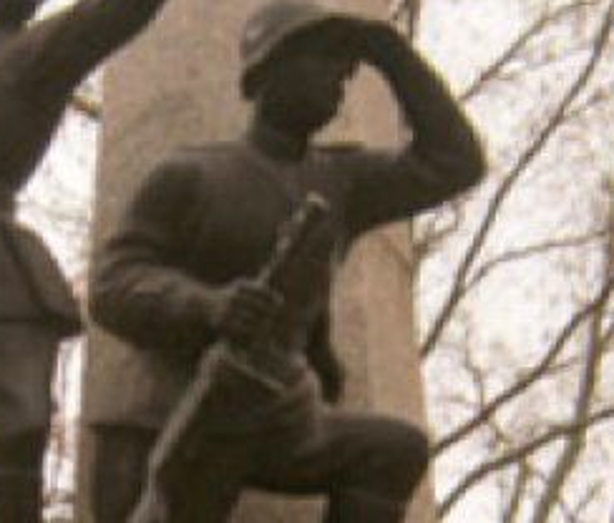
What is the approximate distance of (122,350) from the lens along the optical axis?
6.75m

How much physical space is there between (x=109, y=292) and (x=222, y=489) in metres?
0.54

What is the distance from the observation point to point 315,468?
594 centimetres

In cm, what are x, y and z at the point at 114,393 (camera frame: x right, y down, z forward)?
(-45, 31, 619)

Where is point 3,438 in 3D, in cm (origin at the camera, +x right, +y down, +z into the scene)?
(-70, 41, 617)

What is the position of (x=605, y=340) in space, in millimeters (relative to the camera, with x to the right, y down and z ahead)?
(2351, 625, 21052)

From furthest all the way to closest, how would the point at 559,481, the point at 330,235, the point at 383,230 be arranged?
the point at 559,481 → the point at 383,230 → the point at 330,235

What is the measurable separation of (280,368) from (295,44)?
0.84m

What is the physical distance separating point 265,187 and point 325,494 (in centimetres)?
73

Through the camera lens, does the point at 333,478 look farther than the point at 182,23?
No

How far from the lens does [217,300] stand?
5.76 meters

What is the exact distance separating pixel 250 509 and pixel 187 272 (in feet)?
2.45

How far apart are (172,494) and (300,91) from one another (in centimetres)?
107

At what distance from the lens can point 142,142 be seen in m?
7.16

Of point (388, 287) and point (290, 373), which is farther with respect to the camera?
point (388, 287)

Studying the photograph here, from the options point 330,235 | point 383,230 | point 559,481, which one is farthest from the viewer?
point 559,481

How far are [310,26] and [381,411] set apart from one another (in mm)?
1177

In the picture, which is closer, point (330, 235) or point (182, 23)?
point (330, 235)

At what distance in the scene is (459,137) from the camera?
6377 mm

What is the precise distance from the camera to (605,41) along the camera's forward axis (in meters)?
21.3

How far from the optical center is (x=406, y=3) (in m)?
20.6

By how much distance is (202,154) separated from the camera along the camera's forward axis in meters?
6.19

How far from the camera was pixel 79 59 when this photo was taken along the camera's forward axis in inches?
248
